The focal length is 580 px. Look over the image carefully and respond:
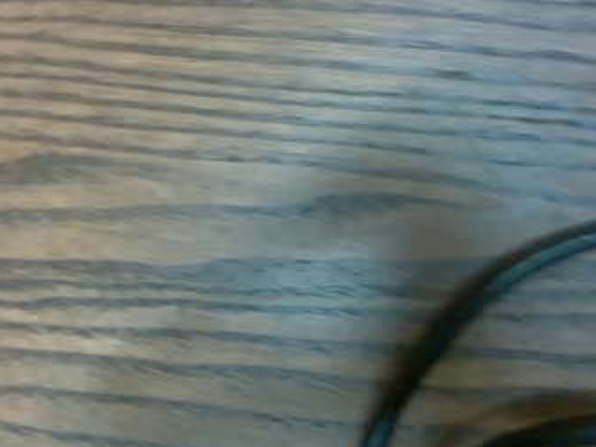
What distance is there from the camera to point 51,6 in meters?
0.137

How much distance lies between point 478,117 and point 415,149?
13 millimetres

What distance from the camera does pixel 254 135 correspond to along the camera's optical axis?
127 millimetres

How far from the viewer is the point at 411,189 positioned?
0.122m

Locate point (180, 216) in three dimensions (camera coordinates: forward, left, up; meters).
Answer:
(0.130, 0.027, 0.002)

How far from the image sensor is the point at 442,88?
0.398ft

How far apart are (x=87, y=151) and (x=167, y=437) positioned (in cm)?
6.9

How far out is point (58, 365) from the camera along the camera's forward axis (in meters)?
0.134

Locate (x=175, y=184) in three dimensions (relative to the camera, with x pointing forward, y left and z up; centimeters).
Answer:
(13.0, 2.8, 0.9)

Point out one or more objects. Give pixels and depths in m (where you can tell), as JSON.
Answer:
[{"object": "brown wooden table", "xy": [40, 153], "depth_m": 0.136}, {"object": "thin black cable", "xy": [388, 408]}]

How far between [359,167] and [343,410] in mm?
51

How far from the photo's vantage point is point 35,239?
13.6cm

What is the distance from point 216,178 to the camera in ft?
0.422

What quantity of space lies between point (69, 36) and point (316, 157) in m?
0.066

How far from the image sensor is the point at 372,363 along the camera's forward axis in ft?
0.399
